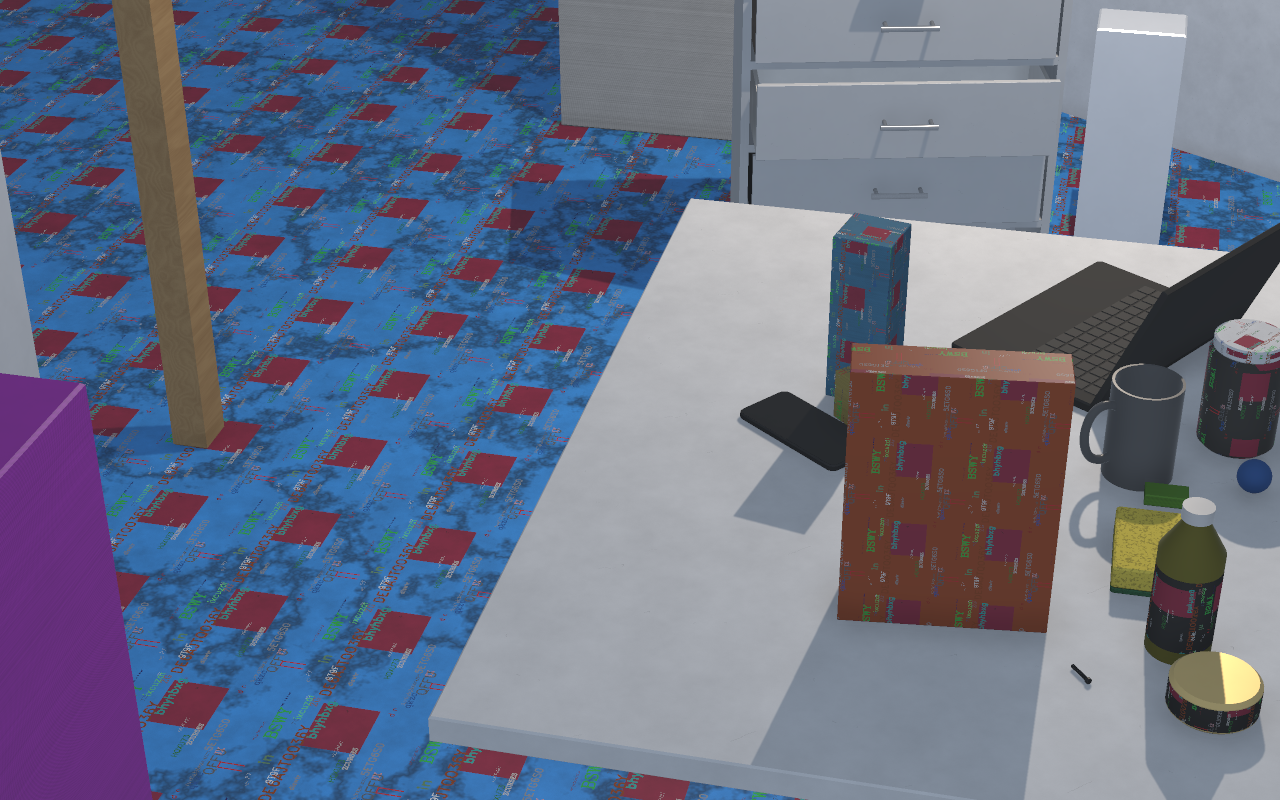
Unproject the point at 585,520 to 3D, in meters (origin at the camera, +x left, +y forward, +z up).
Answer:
(0.057, 2.221, -0.126)

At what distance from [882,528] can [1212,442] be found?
1.662 ft

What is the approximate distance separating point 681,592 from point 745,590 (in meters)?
0.064

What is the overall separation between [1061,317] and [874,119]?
55.41 inches

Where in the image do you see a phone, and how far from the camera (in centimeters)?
(800,428), 236.0 centimeters

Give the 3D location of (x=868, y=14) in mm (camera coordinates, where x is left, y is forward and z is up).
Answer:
(-416, 3870, 703)

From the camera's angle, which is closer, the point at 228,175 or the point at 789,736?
the point at 789,736

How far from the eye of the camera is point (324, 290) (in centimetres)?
426.3

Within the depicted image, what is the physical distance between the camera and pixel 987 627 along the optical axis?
205.5 centimetres

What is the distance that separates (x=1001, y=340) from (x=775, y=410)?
1.035 ft

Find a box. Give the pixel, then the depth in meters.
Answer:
(866,288), 2.345 meters

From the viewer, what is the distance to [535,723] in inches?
76.35

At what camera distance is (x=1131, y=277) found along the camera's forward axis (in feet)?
8.715

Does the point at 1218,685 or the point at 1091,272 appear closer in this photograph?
the point at 1218,685

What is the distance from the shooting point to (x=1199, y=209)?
14.965 feet

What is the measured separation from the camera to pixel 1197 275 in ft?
7.531

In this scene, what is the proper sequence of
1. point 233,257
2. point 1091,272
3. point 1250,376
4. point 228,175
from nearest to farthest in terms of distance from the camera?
point 1250,376, point 1091,272, point 233,257, point 228,175

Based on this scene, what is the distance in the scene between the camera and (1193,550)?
6.393ft

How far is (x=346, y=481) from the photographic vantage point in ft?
12.014
